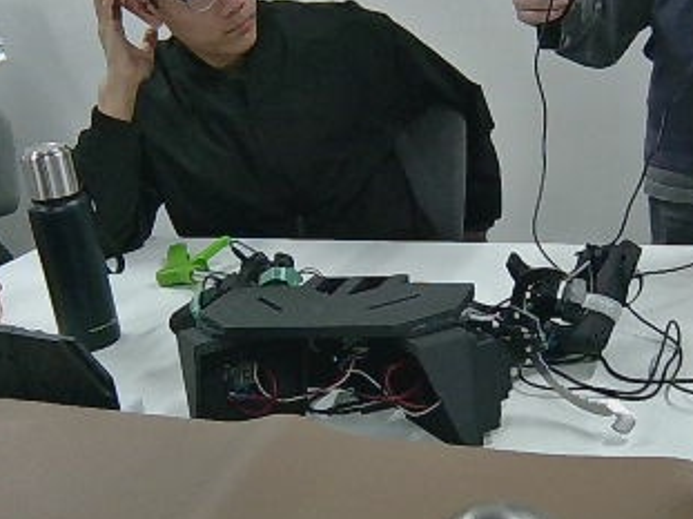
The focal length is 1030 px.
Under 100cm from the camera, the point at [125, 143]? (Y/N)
N
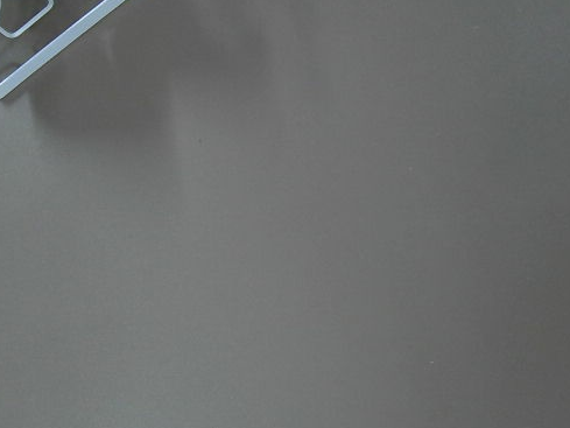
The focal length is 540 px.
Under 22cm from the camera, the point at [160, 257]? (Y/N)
N
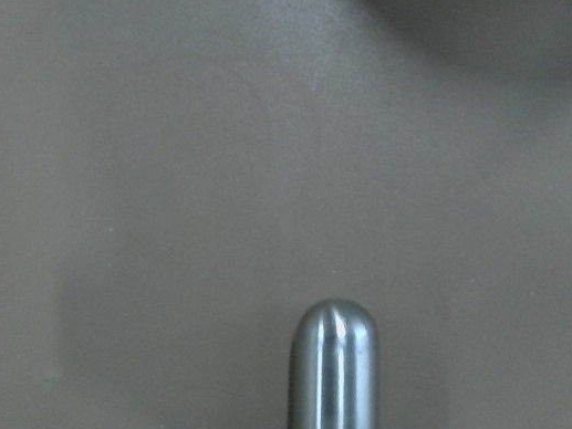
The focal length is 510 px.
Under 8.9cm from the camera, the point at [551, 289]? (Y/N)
N
